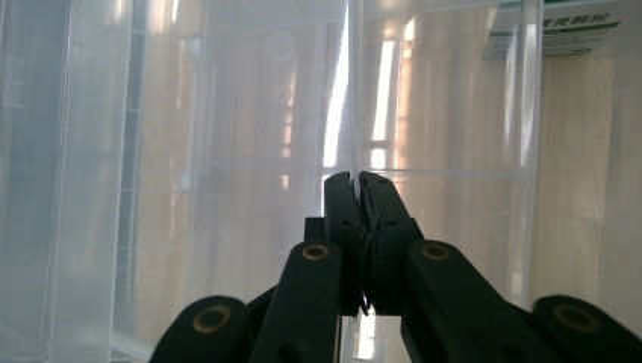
Question: Give the range difference of the spot at pixel (365, 165) relative to the spot at pixel (562, 15). (in inches) Leave out the unit.
Answer: 3.8

Question: From this vantage point, how far off is the spot at pixel (553, 86)? (in inches) Leave out the unit.
Answer: 9.8

Question: Is the distance from the camera to the spot at pixel (377, 276) greater than the distance to the spot at pixel (612, 325)? Reply YES or NO.
Answer: YES.

Question: Report the point-to-point distance between the spot at pixel (612, 325) and the spot at pixel (511, 142). (in inches) Leave out the unit.
Answer: 9.1

Question: Measure the straight-line distance from the spot at pixel (365, 165) to the spot at pixel (377, 276). (in inches) Leave out the unit.
Answer: 8.4

Question: Is the spot at pixel (511, 257) nearer than 4 inches to the camera or not? Reply YES or NO.
Answer: NO.

Question: What distance is the spot at pixel (511, 142) from the camera at? (in inches) Leave out the unit.
Answer: 10.1

